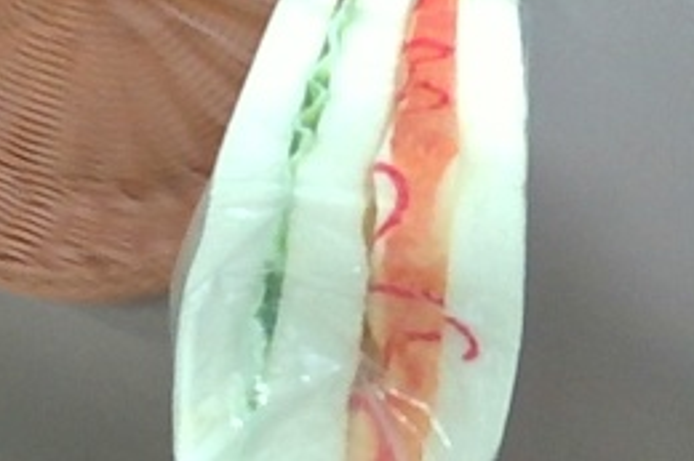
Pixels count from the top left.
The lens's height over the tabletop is 468 mm.
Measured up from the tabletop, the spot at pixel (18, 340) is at 0 mm.
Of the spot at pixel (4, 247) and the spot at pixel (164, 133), the spot at pixel (4, 247) is higher.
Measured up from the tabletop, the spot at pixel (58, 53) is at 15 mm.
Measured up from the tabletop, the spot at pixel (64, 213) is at 22 mm.
